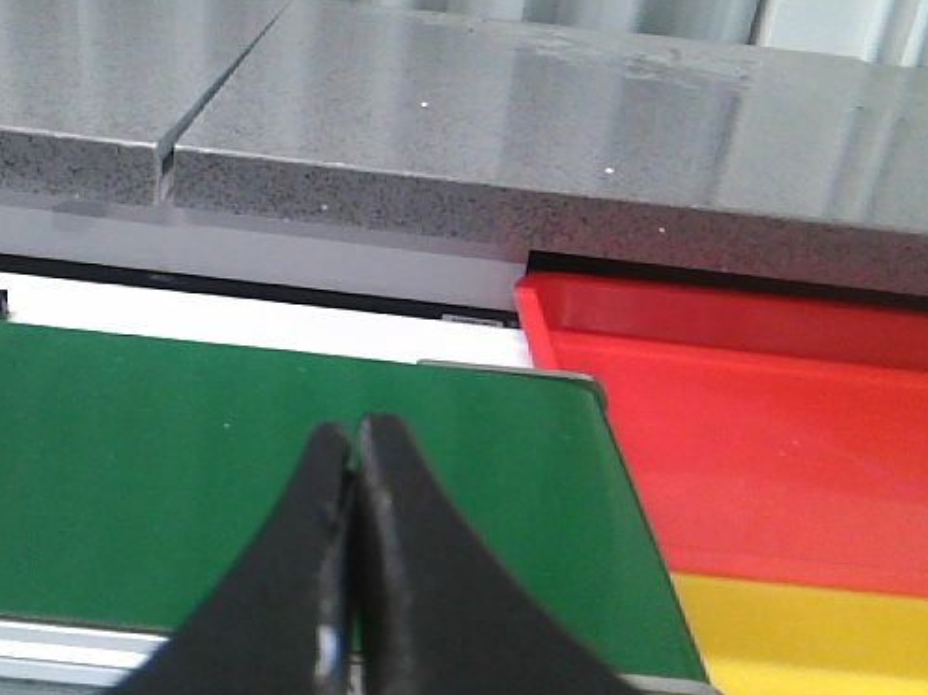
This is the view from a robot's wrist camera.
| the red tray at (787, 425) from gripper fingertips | 445mm |
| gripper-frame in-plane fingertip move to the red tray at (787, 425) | right: 226mm / down: 194mm |
